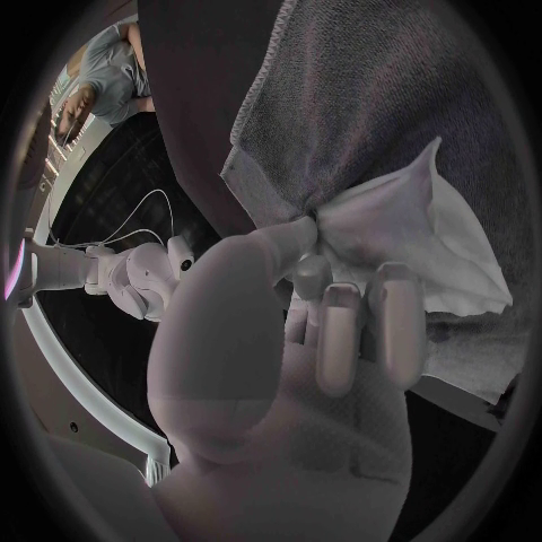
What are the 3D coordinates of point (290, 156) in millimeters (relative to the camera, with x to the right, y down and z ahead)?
(12, -62, 92)

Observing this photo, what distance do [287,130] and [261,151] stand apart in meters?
0.022

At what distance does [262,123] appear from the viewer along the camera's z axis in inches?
3.08

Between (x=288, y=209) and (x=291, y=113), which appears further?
(x=288, y=209)

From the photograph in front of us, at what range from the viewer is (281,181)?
107mm

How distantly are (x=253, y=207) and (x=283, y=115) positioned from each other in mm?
115

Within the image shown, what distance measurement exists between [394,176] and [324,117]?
0.141ft

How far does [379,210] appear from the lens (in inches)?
2.87

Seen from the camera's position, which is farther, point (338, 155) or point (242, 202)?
point (242, 202)

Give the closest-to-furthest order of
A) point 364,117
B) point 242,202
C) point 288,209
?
point 364,117 → point 288,209 → point 242,202

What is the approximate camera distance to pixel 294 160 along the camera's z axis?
9.3cm

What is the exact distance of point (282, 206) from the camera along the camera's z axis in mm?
138

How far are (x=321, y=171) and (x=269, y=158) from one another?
1.47 inches

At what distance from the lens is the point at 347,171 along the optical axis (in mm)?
71

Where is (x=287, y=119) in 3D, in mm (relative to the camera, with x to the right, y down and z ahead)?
(8, -73, 74)

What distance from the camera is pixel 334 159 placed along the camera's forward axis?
0.235ft

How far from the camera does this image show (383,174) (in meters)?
0.062

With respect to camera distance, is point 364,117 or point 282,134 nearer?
point 364,117

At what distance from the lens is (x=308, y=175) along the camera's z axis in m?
0.093

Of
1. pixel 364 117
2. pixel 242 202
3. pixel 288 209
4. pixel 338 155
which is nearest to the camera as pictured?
pixel 364 117

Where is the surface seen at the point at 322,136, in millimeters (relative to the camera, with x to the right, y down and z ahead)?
(27, -59, 69)

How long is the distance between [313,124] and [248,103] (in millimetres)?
39

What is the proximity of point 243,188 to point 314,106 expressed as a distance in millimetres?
126
